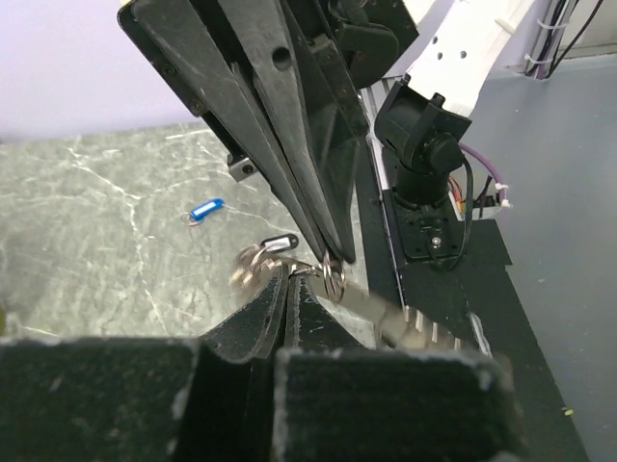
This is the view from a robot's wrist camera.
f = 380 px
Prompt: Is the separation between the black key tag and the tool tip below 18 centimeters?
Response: Nope

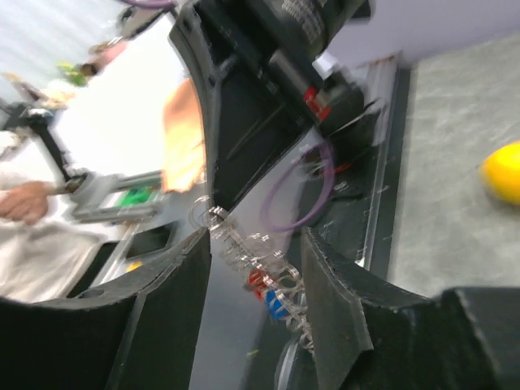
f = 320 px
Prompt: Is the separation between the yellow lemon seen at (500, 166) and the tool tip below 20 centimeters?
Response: Nope

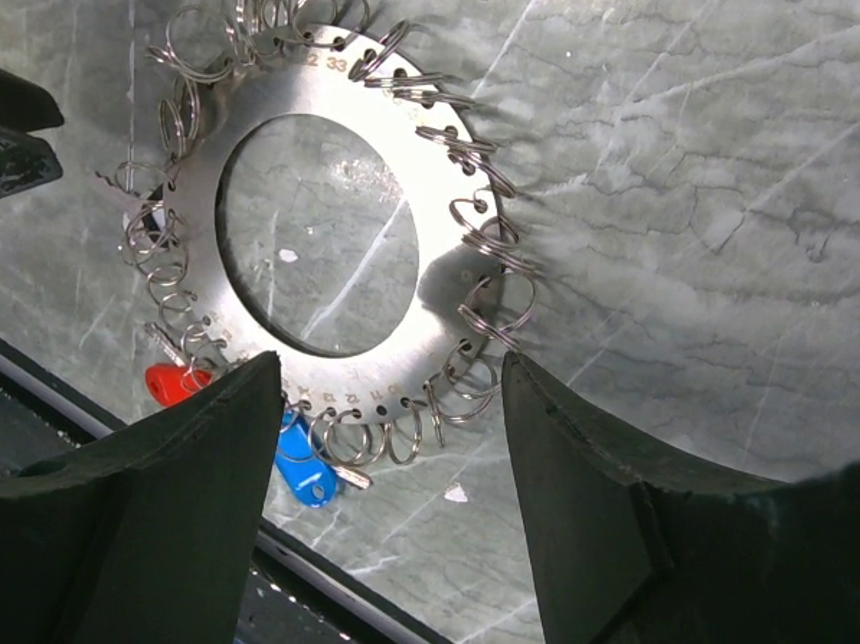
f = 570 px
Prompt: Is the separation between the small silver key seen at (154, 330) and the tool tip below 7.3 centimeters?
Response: Nope

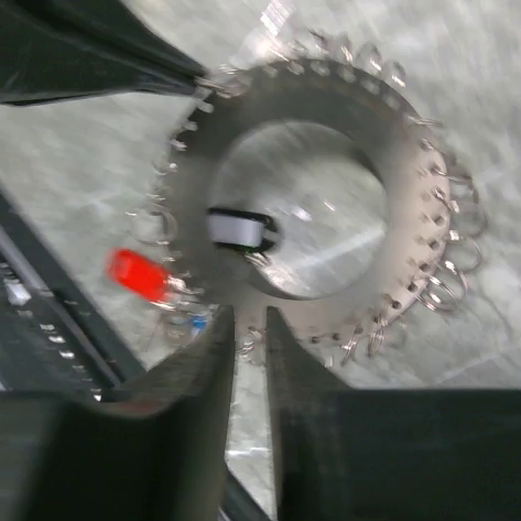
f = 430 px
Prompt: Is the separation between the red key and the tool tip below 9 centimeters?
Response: Nope

